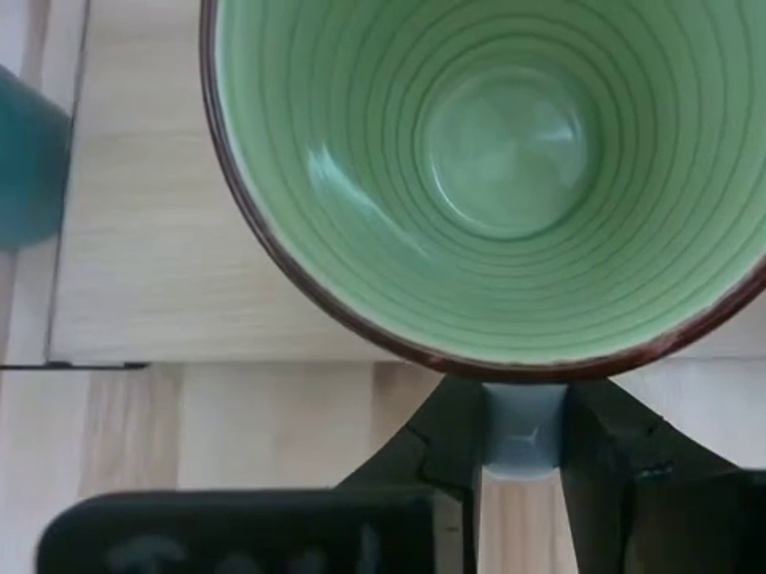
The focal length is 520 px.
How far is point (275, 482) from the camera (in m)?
0.22
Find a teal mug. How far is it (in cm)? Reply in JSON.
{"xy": [7, 128], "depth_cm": 20.4}
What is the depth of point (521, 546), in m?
0.21
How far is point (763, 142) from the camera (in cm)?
7.5
